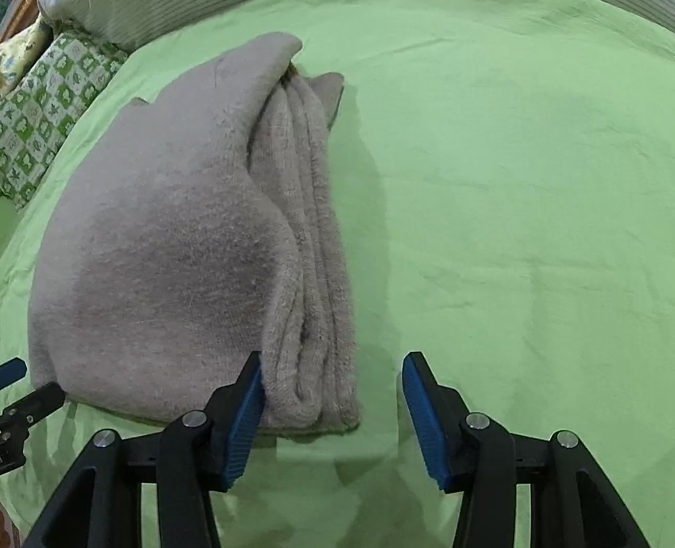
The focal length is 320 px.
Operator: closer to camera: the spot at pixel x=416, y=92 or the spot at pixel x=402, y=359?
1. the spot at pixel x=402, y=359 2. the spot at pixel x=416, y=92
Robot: 1. the spot at pixel x=402, y=359
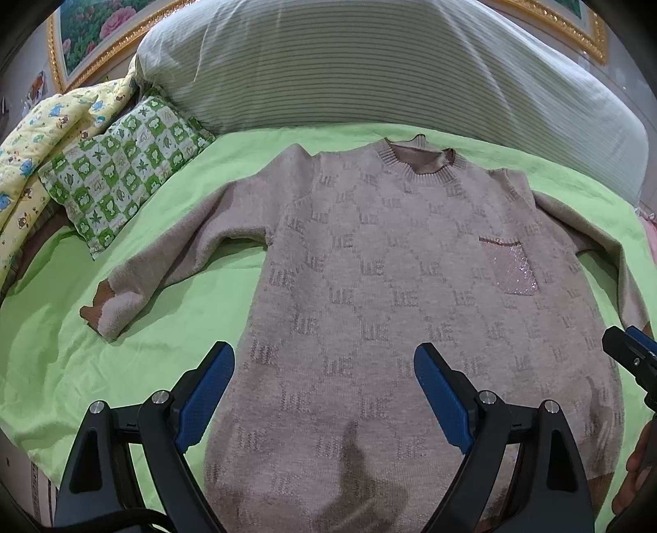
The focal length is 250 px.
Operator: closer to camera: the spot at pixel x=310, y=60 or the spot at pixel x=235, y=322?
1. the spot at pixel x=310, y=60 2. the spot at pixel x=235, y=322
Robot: 2. the spot at pixel x=235, y=322
